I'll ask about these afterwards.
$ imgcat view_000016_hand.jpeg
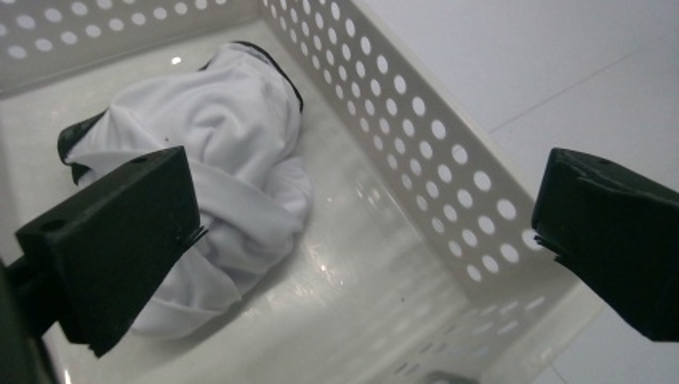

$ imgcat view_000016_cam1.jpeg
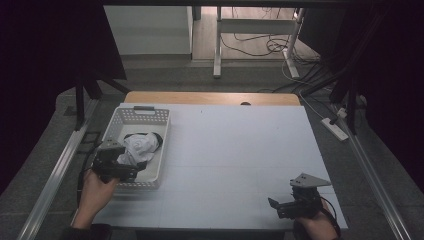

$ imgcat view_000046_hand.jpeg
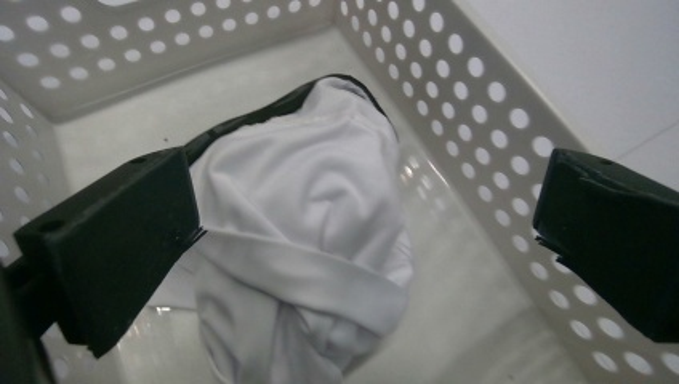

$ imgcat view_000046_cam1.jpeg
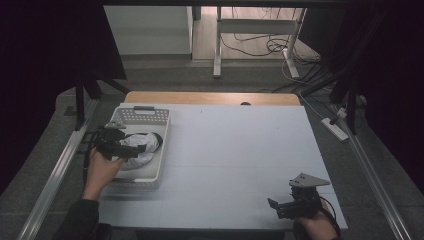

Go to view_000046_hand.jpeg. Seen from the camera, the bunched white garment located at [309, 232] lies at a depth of 120 mm.
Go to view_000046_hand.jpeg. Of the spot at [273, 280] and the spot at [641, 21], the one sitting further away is the spot at [641, 21].
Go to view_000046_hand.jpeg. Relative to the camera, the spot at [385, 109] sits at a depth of 224 mm.
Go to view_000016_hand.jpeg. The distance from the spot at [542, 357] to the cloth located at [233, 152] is 133 mm.
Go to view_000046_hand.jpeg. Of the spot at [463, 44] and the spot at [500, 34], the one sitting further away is the spot at [500, 34].
